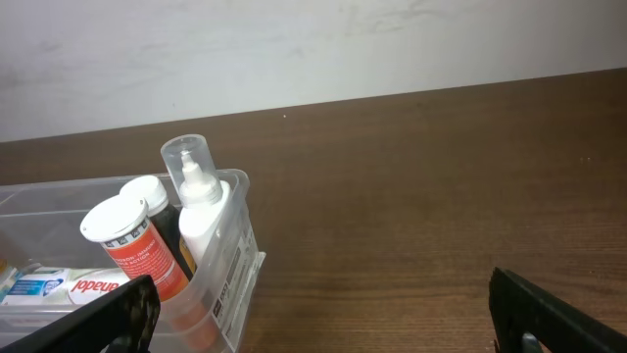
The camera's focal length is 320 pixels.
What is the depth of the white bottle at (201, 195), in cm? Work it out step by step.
Physical size ≈ 7.2 cm
Edges: (188, 135), (211, 237)
Size in the image = sqrt((211 - 188)^2 + (237 - 135)^2) = 105 px
Distance from the camera = focal length * physical size / size in the image = 320 * 7.2 / 105 = 21.9 cm
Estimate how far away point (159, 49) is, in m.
0.572
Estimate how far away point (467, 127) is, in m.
0.453
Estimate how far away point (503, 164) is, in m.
0.375
